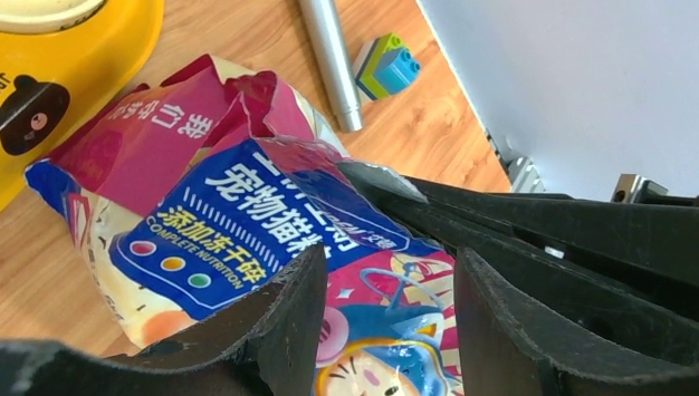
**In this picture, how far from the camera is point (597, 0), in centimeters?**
around 54.5 cm

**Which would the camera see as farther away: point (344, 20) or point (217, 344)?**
point (344, 20)

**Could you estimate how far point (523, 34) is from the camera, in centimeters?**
around 62.6 cm

